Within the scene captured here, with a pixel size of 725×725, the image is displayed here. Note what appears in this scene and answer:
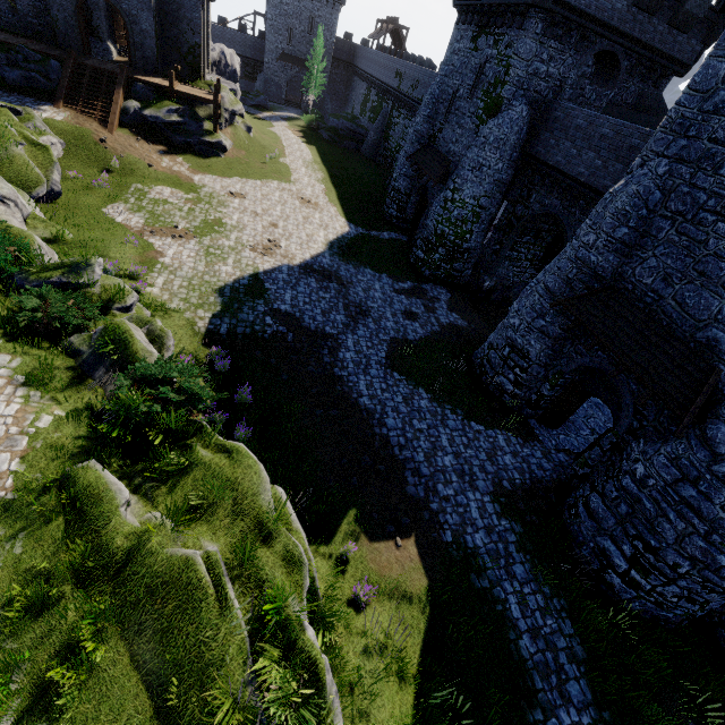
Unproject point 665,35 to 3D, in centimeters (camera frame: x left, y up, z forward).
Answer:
(-1556, 1678, 1861)

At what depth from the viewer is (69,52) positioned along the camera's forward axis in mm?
23953

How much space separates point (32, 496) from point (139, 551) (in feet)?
8.22

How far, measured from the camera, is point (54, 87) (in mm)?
23625

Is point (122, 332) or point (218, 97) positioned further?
point (218, 97)

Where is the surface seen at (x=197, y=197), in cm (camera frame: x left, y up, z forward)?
(1060, 1060, 2331)

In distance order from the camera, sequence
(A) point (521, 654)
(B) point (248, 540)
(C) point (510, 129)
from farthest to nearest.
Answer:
(C) point (510, 129) > (A) point (521, 654) > (B) point (248, 540)

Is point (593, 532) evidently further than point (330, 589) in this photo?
Yes

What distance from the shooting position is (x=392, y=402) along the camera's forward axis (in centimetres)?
1477

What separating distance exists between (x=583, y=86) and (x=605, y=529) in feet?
90.0

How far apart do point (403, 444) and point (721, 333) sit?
32.3 feet

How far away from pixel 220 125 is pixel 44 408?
1227 inches

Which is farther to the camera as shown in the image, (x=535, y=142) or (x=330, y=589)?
(x=535, y=142)

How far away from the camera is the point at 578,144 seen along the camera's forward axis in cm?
1802

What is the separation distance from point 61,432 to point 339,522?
7.25 m

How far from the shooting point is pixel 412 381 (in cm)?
1625

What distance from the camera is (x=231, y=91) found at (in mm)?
33812

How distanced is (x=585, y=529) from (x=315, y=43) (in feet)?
206

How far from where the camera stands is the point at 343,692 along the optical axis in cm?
673

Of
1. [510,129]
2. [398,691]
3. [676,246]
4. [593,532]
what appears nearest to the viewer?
[398,691]

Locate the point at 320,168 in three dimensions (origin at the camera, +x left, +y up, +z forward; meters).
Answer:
(4.24, 19.38, 36.16)

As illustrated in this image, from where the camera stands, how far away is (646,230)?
12.1 metres

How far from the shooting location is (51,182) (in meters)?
18.0
